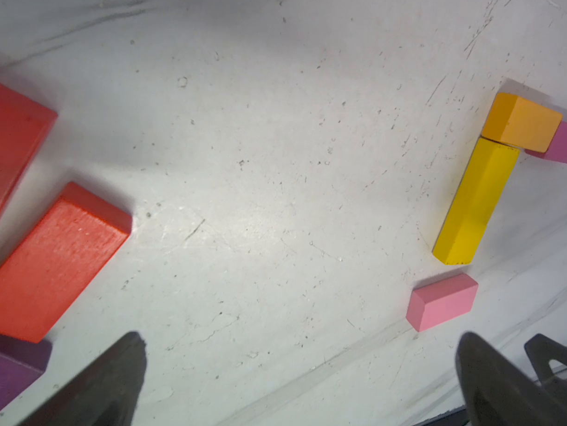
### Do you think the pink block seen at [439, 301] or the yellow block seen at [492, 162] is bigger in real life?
the yellow block

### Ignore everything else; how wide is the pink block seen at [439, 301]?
about 0.034 metres

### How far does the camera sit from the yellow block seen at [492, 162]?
about 0.214 metres

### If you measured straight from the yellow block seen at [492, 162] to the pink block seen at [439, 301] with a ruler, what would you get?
about 0.110 metres

